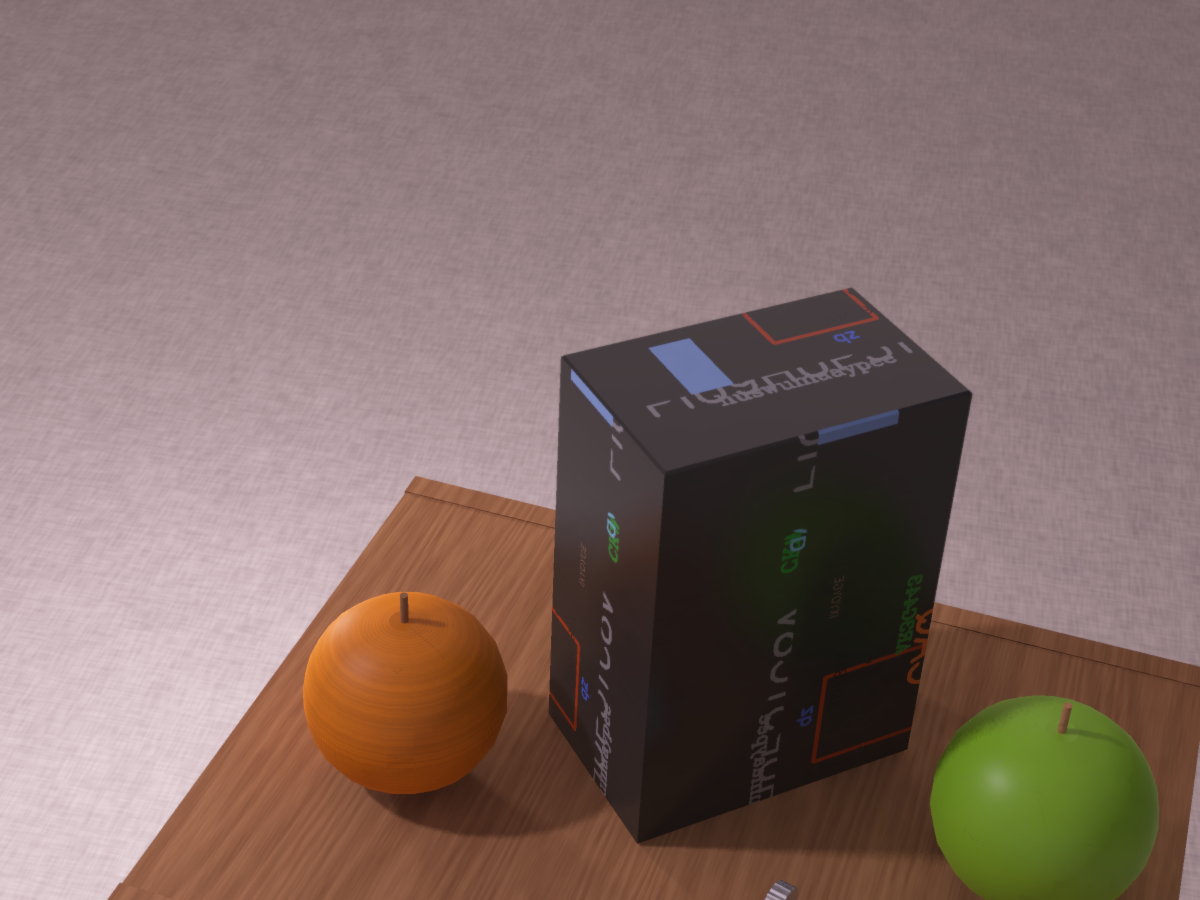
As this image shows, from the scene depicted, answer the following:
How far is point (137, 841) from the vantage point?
1270 millimetres

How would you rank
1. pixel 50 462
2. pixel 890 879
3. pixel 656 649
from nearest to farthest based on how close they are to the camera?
pixel 656 649 < pixel 890 879 < pixel 50 462

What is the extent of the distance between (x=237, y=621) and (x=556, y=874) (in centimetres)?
89.7

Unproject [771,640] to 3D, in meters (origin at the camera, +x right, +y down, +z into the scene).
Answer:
(0.051, 0.057, 0.578)

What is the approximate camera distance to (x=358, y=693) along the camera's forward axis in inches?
22.90

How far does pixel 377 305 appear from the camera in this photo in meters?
1.825

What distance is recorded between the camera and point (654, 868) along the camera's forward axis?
59.5 centimetres

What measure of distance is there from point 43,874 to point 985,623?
76.8 centimetres

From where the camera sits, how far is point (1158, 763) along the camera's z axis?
64.1cm

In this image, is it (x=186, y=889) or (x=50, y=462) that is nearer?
(x=186, y=889)

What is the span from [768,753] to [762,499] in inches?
4.10

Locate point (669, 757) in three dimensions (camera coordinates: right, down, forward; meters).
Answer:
(0.021, 0.093, 0.586)

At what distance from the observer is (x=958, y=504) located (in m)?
1.607

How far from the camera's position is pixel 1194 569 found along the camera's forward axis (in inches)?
60.98

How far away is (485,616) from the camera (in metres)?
0.688

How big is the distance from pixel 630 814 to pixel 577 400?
134 mm

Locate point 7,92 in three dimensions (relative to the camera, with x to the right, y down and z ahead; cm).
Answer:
(-65.8, -39.7, 215.9)

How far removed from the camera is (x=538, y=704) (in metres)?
0.652

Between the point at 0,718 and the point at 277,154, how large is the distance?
2.856 ft

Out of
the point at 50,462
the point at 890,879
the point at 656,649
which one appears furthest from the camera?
the point at 50,462

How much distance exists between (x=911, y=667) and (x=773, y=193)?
1464mm

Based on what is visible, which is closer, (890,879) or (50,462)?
(890,879)
